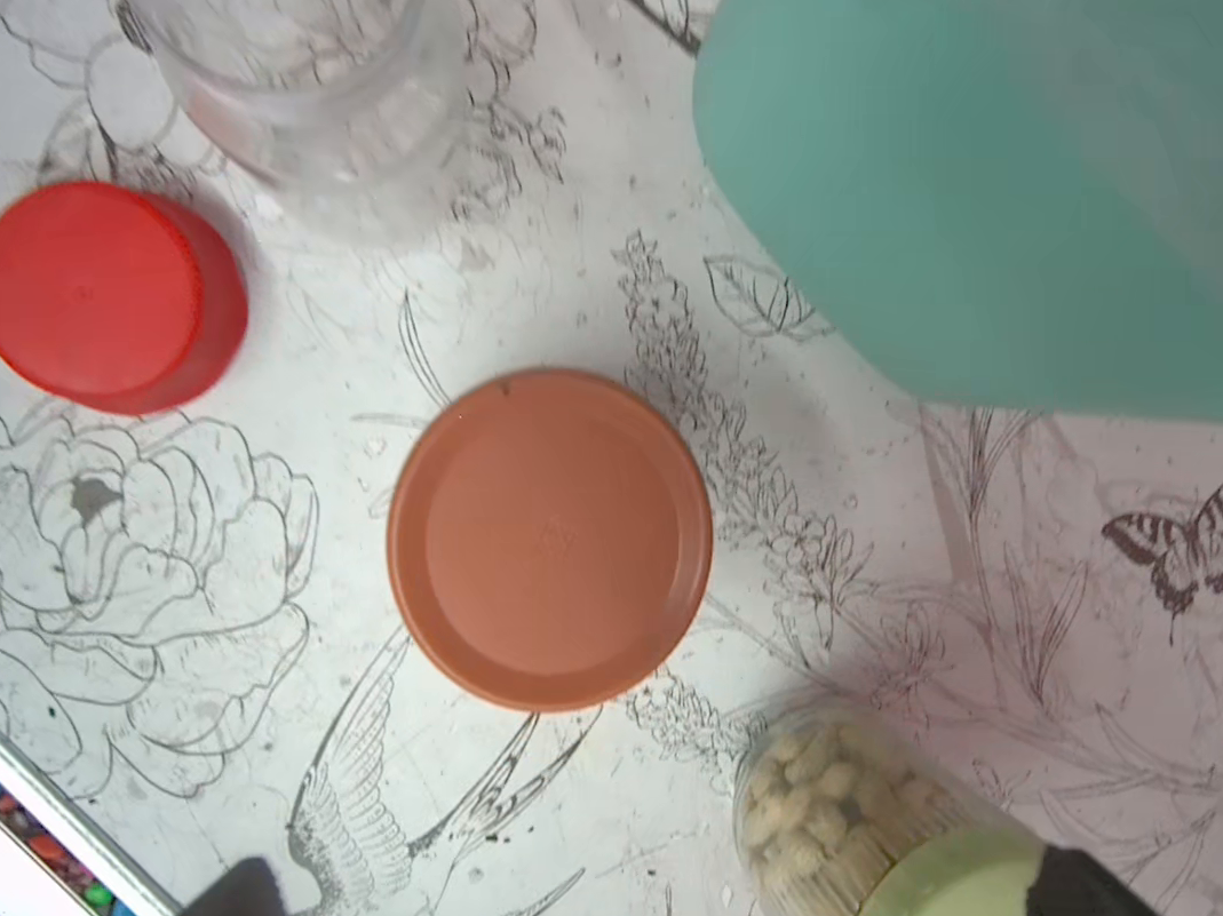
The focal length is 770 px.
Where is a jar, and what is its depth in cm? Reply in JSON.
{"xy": [888, 866], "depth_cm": 21.6}
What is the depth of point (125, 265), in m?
0.244
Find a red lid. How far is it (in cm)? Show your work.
Pixel: (110, 285)
Endpoints: (71, 400), (147, 195)
Apparent size = √((147 − 71)² + (400 − 195)²) = 219 px
Real size ≈ 6.5 cm
Depth = focal length × real size ÷ apparent size = 770 × 6.5 ÷ 219 = 22.9 cm
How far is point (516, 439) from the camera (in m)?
0.190
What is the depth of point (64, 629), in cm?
27.2
